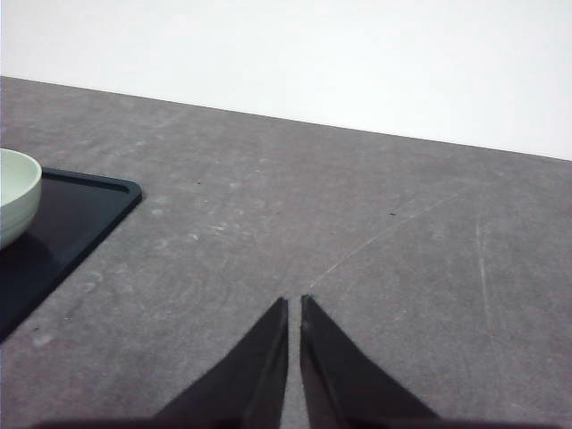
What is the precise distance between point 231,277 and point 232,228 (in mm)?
75

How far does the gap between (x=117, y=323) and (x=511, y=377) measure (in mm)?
275

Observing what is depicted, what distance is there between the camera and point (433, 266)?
38.3 cm

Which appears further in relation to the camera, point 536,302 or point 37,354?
point 536,302

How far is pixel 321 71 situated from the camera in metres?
0.676

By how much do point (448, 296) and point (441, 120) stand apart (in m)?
0.430

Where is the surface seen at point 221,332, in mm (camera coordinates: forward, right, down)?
(286, -51, 84)

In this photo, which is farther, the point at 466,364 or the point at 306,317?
the point at 466,364

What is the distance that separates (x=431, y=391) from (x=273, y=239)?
0.192 metres

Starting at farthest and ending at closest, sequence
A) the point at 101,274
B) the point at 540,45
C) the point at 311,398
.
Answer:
the point at 540,45 > the point at 101,274 > the point at 311,398

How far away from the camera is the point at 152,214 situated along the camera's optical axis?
406 millimetres

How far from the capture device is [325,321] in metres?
0.107

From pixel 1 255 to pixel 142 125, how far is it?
0.335 metres

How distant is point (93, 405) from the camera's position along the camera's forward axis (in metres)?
0.229

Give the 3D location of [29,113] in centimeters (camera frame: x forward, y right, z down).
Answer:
(60.1, -39.1, -14.7)

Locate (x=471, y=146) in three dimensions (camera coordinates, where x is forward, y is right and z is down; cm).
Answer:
(70.8, 31.0, -11.7)

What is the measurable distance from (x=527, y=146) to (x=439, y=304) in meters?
0.491

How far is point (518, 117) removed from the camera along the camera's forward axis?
2.206ft

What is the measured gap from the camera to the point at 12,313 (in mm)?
269

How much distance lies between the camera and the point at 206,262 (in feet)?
1.151

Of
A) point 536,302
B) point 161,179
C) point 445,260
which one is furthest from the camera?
point 161,179

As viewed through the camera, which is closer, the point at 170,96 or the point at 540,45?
the point at 540,45

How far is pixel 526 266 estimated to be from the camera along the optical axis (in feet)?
1.318
